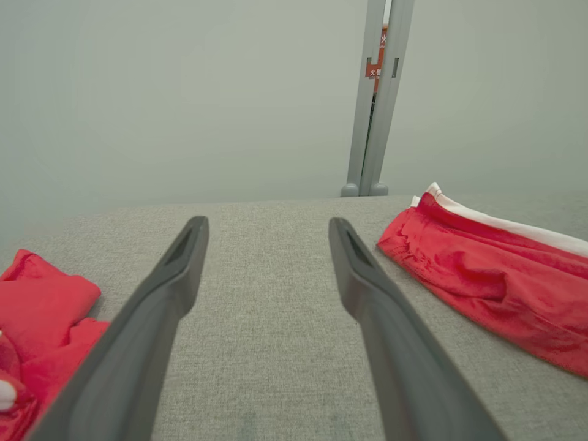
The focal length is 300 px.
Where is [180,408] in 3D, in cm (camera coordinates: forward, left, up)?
(16.7, 6.5, -10.9)

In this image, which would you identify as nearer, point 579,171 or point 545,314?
point 545,314

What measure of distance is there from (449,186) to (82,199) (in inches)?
33.76

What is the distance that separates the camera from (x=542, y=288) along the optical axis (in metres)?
0.21

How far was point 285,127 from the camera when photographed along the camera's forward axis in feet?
2.00

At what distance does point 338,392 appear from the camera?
182 millimetres

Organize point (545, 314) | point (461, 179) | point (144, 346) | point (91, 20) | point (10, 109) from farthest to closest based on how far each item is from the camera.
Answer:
point (461, 179) → point (10, 109) → point (91, 20) → point (545, 314) → point (144, 346)

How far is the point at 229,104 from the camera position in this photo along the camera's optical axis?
57.0 cm

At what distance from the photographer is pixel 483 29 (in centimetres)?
54.8

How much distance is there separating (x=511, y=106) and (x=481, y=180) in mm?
167

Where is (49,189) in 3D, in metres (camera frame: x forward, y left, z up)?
(0.627, 0.570, 0.072)

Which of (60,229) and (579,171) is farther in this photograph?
(579,171)

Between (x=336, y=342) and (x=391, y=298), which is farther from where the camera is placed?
(x=336, y=342)

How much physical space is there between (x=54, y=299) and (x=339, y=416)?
20.2cm

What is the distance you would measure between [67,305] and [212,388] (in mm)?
117

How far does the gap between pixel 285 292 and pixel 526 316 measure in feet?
0.51

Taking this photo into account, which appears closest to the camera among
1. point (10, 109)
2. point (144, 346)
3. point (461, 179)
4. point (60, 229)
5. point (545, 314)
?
point (144, 346)

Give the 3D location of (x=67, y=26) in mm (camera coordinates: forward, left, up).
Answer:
(464, 401, 347)

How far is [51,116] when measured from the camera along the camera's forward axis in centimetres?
54.1

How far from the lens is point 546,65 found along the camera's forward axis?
59.4 cm

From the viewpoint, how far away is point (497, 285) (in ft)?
0.73

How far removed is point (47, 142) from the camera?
1.866 ft

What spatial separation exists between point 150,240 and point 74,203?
520 mm
